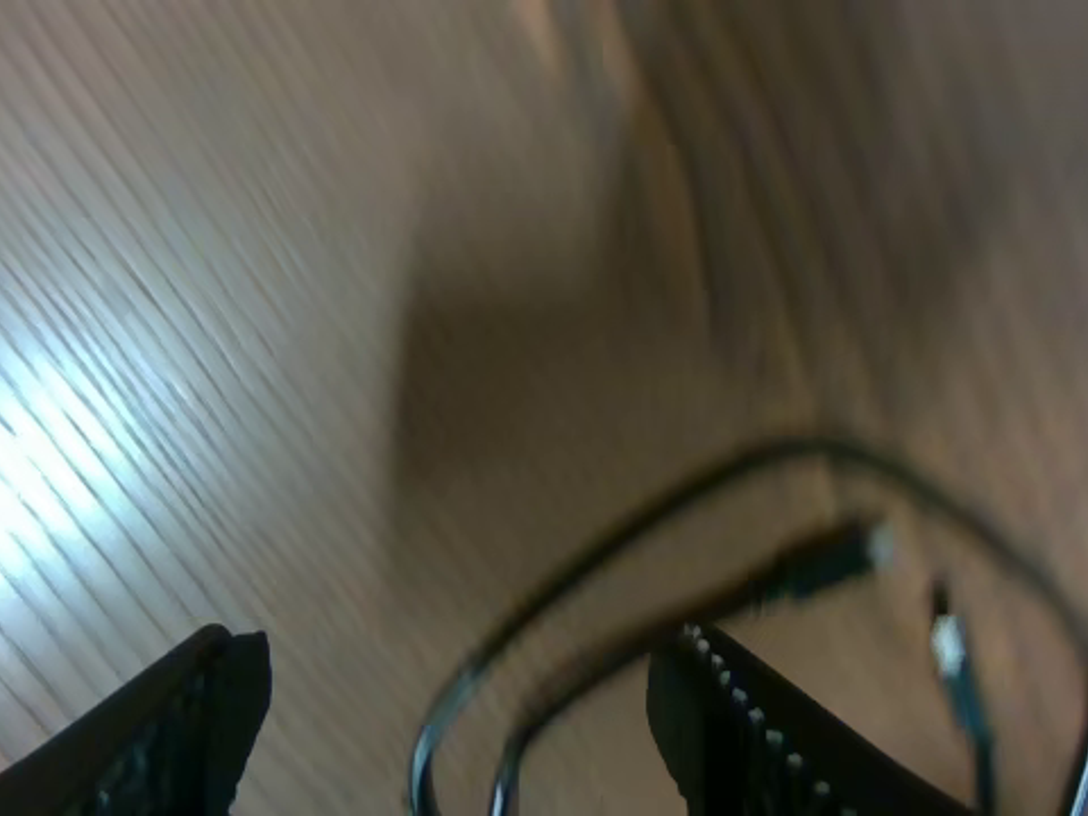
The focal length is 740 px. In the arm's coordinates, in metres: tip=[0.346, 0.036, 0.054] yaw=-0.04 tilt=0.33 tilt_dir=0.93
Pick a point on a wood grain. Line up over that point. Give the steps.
Wood grain: at (259, 298)
Where the gripper would land: (401, 506)
Gap right in the image ~ -0.028 m
Gap up in the image ~ 0.044 m
Image right, in the arm's axes = (cos(yaw), sin(yaw)) = (cos(-0.04), sin(-0.04)) = (0.999, -0.040)
Image up, in the arm's axes = (-sin(yaw), cos(yaw)) = (0.040, 0.999)
Move = gap right * image right + gap up * image up = -0.028 * (0.999, -0.040) + 0.044 * (0.040, 0.999) = (-0.026, 0.045) m
Goal = tip + move = (0.346, 0.036) + (-0.026, 0.045) = (0.320, 0.081) m
Length of the move = sqrt((-0.026)**2 + 0.045**2) = 0.052 m
Lined up to begin with (within 0.02 m)? 0.052 >= 0.02, so no
